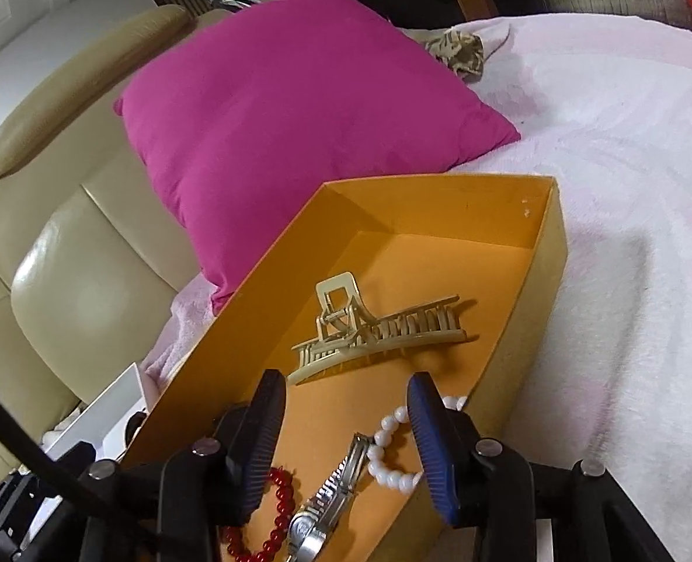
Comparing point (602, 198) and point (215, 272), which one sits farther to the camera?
point (215, 272)

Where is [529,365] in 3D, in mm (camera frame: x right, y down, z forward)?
(97, 44, 168)

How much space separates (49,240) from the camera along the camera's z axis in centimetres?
37.8

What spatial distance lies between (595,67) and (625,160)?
18.6 centimetres

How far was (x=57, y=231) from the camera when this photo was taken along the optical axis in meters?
0.38

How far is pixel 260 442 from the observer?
85 mm

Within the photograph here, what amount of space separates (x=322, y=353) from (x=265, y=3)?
0.44 metres

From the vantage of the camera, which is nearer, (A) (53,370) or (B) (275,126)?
(B) (275,126)

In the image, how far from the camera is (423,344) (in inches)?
8.34

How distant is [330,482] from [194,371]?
0.13 m

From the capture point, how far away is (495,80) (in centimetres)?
40.1

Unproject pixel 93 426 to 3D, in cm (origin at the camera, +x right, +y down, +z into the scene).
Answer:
(-30.4, 17.5, 32.8)

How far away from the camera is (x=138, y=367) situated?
0.35 metres

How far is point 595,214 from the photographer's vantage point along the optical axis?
21.2cm

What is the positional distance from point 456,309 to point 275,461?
5.94 inches

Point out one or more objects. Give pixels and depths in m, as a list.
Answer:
- watch [330, 499]: 0.170 m

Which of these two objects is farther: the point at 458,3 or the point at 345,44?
the point at 458,3

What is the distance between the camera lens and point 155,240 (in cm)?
39.8
